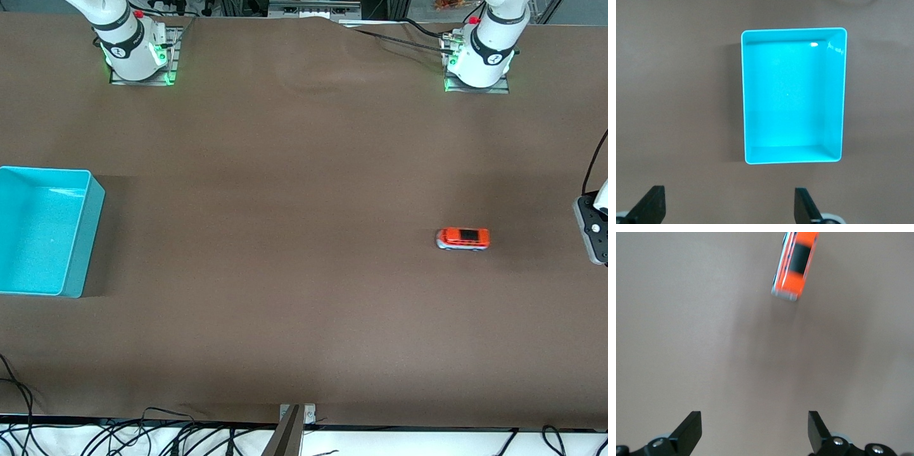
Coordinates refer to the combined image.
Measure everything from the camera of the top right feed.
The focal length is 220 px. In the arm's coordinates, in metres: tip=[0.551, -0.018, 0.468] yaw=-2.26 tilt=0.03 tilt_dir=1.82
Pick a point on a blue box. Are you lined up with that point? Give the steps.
Blue box: pixel (793, 155)
Going straight down, the gripper lands at: (743, 114)
Error right in the picture ≈ 0.130 m
Error up in the picture ≈ -0.116 m
Picture right, in the arm's axes = (cos(yaw), sin(yaw)) = (cos(-2.26), sin(-2.26)) = (-0.636, -0.772)
Picture up, in the arm's axes = (-sin(yaw), cos(yaw)) = (0.772, -0.636)
Move = error right * picture right + error up * picture up = 0.130 * (-0.636, -0.772) + (-0.116) * (0.772, -0.636) = (-0.172, -0.027) m
Goal = tip + move = (0.551, -0.018) + (-0.172, -0.027) = (0.379, -0.045) m
Length of the move = sqrt((-0.172)^2 + (-0.027)^2) = 0.174 m
Lined up (within 0.02 m)? 0.174 >= 0.02, so no
